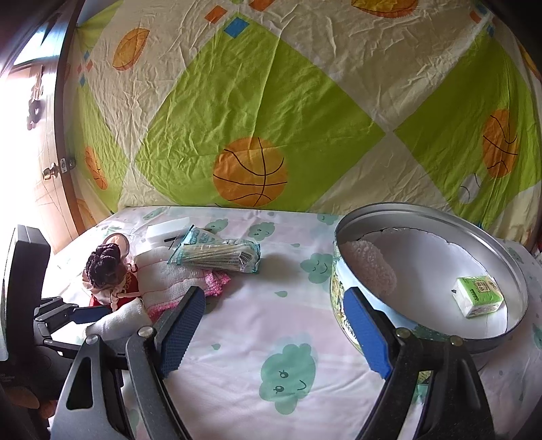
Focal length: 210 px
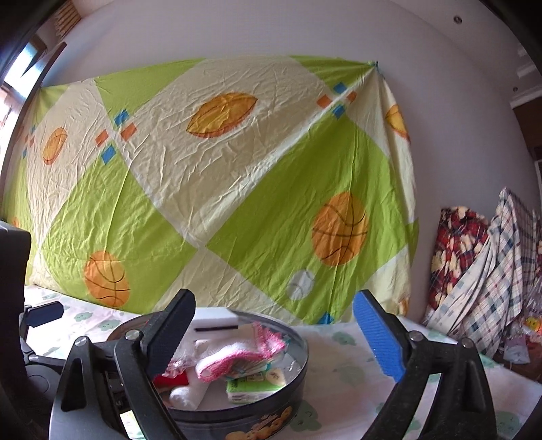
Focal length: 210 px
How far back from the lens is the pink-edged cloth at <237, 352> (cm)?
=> ~18.6 cm
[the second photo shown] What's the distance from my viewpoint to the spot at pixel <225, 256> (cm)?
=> ~42.0 cm
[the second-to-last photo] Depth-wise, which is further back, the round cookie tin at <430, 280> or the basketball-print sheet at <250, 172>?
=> the basketball-print sheet
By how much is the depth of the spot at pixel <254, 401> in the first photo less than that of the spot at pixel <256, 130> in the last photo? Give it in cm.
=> 28.4 cm
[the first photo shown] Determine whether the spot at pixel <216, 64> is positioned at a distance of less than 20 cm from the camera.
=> no
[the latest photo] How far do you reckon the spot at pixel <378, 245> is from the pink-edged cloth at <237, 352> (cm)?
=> ~39.5 cm
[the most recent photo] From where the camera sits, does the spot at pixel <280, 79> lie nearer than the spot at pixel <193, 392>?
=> no
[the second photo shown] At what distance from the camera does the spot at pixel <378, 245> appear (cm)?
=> ~44.4 cm
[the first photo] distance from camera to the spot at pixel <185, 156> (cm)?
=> ~37.7 cm
